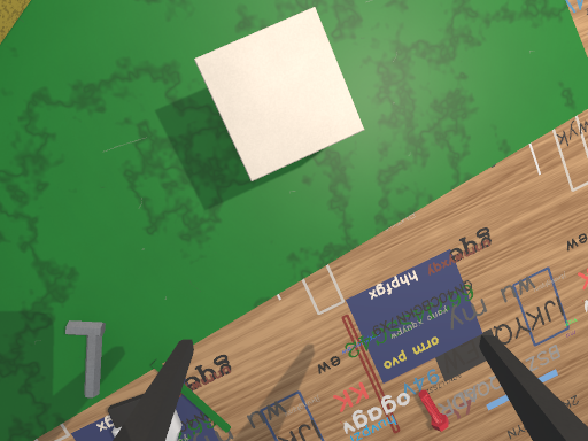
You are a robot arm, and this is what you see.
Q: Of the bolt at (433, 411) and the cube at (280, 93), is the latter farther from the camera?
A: No.
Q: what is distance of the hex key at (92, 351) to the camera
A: The hex key at (92, 351) sits about 19.0 centimetres away.
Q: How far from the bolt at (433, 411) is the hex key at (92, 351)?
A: They're about 19.6 centimetres apart.
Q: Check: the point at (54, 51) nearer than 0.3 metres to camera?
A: Yes.
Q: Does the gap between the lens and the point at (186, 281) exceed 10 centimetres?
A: Yes.
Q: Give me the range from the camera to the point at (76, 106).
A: Around 18.0 centimetres.
